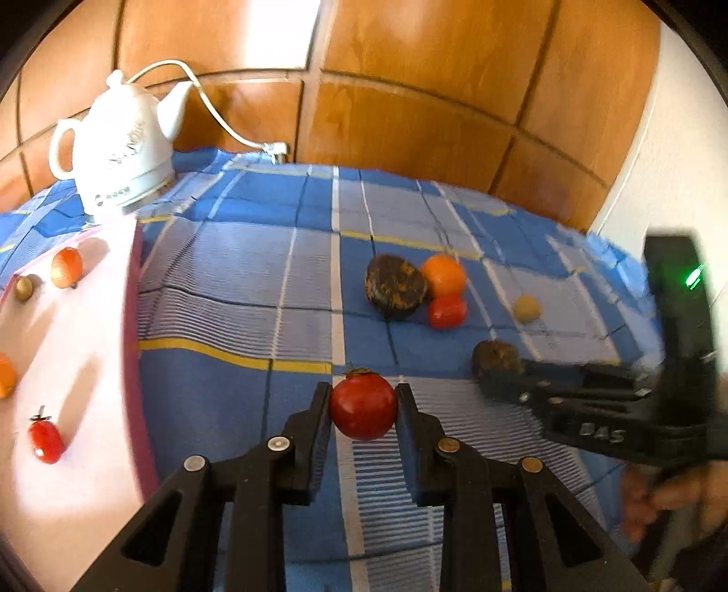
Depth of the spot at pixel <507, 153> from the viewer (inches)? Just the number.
16.8

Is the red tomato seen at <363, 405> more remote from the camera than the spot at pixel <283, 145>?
no

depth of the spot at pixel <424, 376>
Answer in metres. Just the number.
0.178

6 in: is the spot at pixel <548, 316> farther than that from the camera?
yes

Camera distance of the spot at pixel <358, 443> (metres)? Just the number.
0.135

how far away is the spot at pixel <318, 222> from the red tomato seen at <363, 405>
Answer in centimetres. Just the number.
22.3

